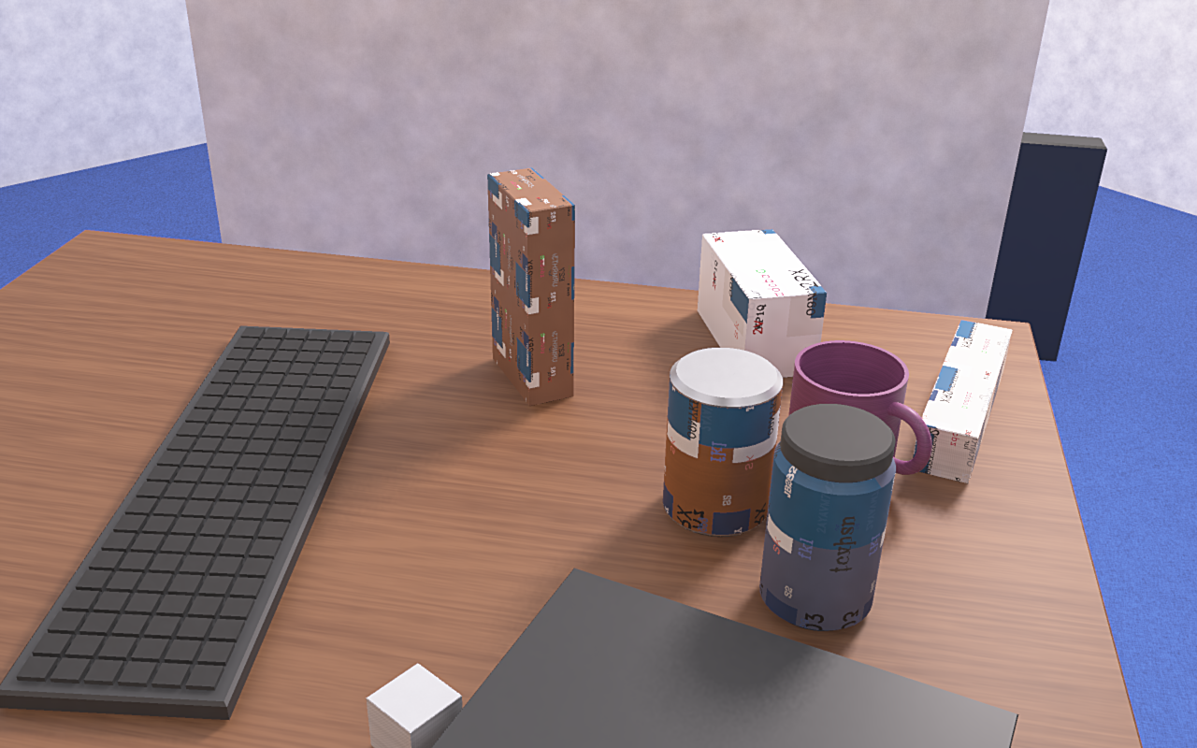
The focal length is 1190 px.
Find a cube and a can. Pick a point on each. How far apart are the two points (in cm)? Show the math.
Cube: at (411, 711), depth ~ 61.9 cm
Can: at (721, 440), depth ~ 76.4 cm
Gap across the image ~ 22.0 cm
Depth gap = 76.4 - 61.9 = 14.5 cm
Distance = sqrt(gap across the image**2 + depth gap**2) = sqrt(22.0**2 + 14.5**2) = 26.3 cm
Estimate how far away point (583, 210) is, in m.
1.435
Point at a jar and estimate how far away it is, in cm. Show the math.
Pixel: (827, 516)
Edge pixels: (807, 628), (844, 405)
Span in pixels = sqrt((844 - 807)**2 + (628 - 405)**2) = 226 px
Actual span ~ 13.7 cm
Distance = focal length * actual span / span in pixels = 1190 * 13.7 / 226 = 72.1 cm
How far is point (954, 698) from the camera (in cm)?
62.7
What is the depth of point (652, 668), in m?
0.643
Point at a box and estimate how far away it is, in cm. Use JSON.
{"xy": [759, 296], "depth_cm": 95.2}
